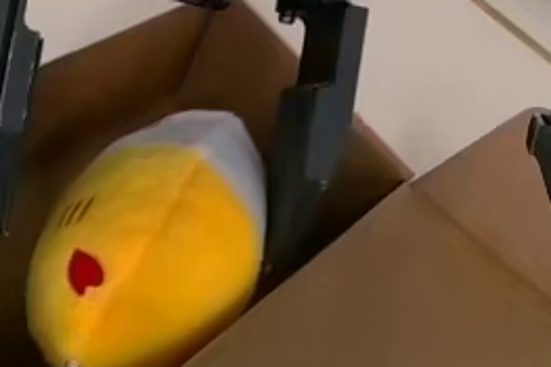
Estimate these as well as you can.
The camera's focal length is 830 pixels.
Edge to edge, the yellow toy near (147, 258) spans 0.076 meters.
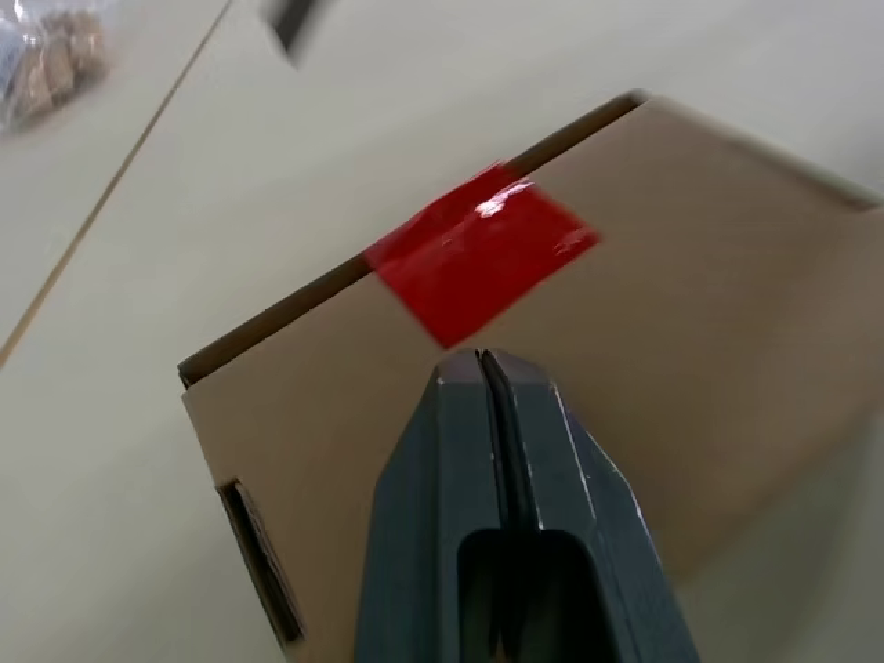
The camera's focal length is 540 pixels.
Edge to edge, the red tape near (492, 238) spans 0.043 meters.
